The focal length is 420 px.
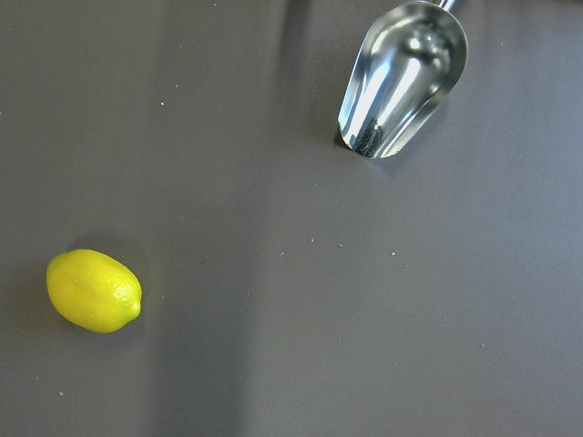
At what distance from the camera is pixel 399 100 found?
15.54 inches

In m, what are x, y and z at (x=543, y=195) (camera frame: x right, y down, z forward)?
(0.242, -0.021, 0.403)

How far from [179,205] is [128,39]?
179 millimetres

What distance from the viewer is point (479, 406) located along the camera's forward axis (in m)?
0.389

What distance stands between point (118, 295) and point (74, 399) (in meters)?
0.129

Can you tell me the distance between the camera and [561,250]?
398 millimetres

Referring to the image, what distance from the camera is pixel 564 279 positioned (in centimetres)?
39.6

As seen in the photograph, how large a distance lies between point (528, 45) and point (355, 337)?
333 mm

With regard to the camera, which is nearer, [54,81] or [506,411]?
[506,411]

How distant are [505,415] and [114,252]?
40.0cm

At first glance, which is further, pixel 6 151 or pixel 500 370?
pixel 6 151

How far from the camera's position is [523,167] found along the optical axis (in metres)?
0.406

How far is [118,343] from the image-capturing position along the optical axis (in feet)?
1.320

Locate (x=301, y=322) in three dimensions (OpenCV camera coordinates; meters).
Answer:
(0.009, 0.100, 0.399)

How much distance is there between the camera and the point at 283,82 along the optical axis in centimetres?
41.8

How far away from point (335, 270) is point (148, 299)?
18.3 centimetres

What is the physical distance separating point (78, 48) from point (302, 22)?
0.753 ft

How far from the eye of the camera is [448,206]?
0.404 metres

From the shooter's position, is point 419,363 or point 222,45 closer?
point 419,363

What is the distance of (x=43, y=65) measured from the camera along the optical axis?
0.427 metres

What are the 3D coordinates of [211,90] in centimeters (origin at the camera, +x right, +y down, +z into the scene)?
(-8.0, -12.7, 42.0)
